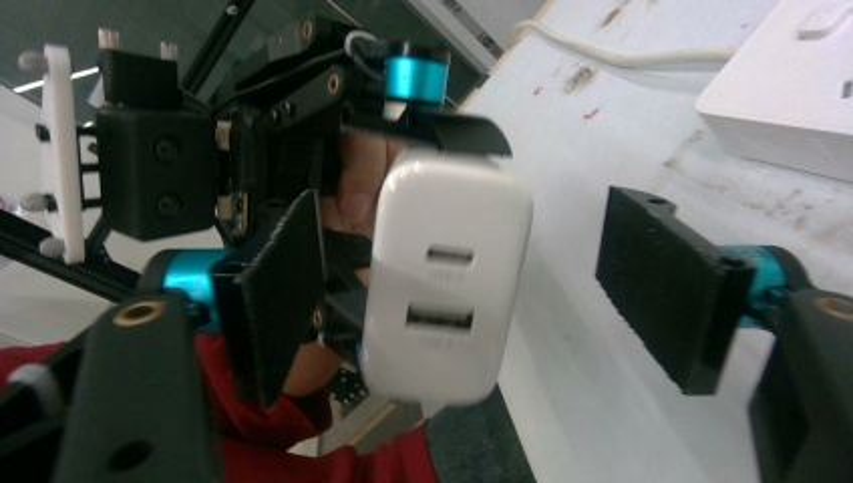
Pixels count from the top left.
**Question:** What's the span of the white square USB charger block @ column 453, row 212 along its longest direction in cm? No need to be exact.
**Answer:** 5 centimetres

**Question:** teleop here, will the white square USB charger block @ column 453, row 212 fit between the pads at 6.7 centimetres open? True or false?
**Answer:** true

